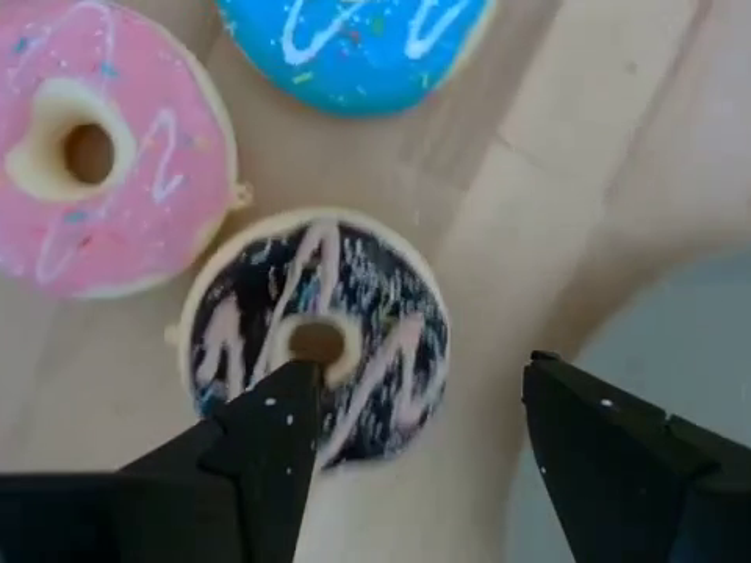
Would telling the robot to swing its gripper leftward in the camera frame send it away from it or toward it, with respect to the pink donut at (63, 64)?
toward it
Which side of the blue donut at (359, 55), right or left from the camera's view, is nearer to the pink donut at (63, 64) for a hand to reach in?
left
